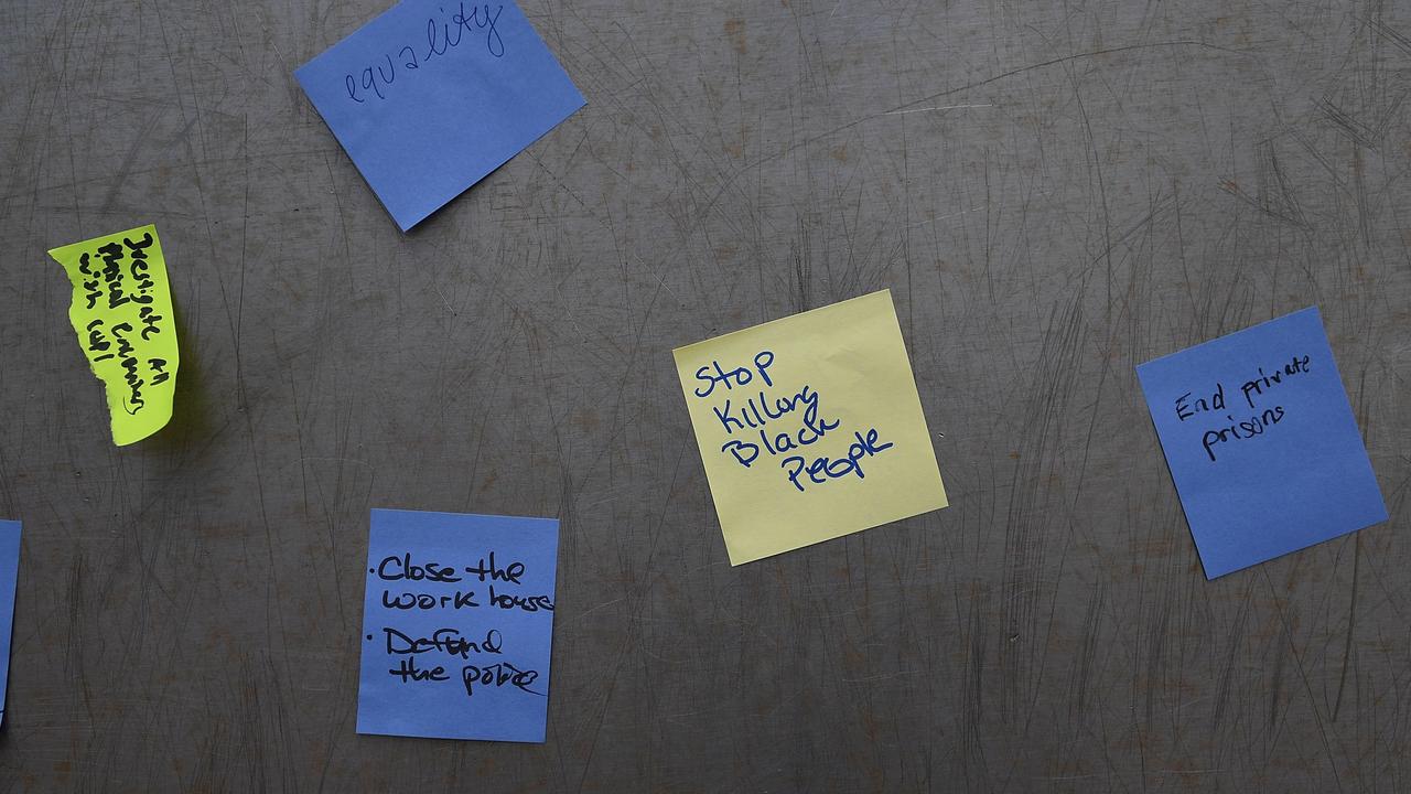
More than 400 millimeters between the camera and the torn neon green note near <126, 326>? nope
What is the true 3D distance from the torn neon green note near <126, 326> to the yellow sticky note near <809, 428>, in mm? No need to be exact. 235
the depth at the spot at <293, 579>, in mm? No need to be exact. 322
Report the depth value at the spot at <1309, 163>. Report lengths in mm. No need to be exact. 319
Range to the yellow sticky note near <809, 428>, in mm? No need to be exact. 319
